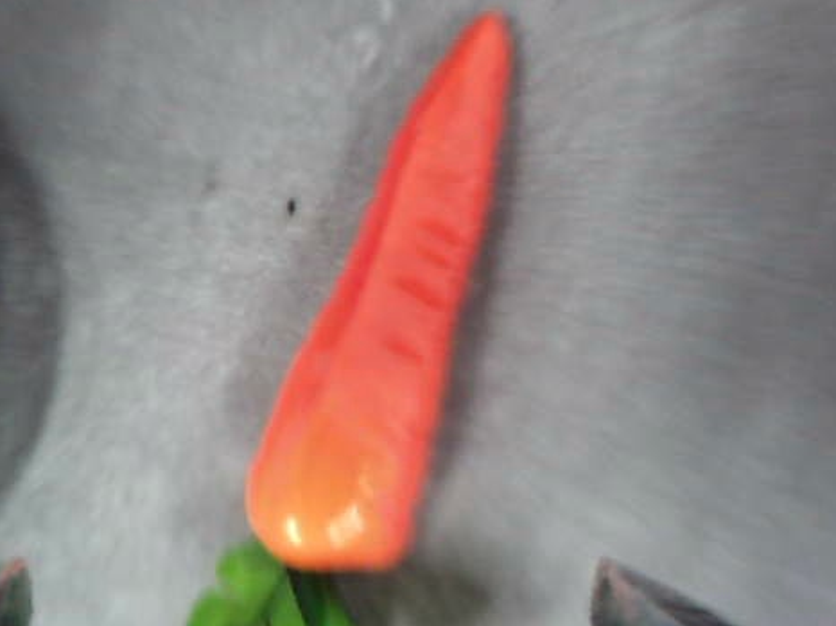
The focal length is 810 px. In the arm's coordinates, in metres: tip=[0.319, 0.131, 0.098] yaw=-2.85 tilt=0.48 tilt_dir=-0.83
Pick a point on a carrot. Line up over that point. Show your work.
Carrot: at (384, 336)
Going straight down, the gripper lands at: (362, 550)
Gap right in the image ≈ 0.004 m
Gap up in the image ≈ 0.050 m
Image right, in the arm's axes = (cos(yaw), sin(yaw)) = (cos(-2.85), sin(-2.85)) = (-0.958, -0.287)
Image up, in the arm's axes = (-sin(yaw), cos(yaw)) = (0.287, -0.958)
Move = gap right × image right + gap up × image up = 0.004 × (-0.958, -0.287) + 0.050 × (0.287, -0.958) = (0.011, -0.049) m
Goal = tip + move = (0.319, 0.131) + (0.011, -0.049) = (0.330, 0.082) m
Length of the move = √(0.011² + (-0.049)²) = 0.050 m
Lined up before moving (within 0.02 m)? 0.050 ≥ 0.02, so no
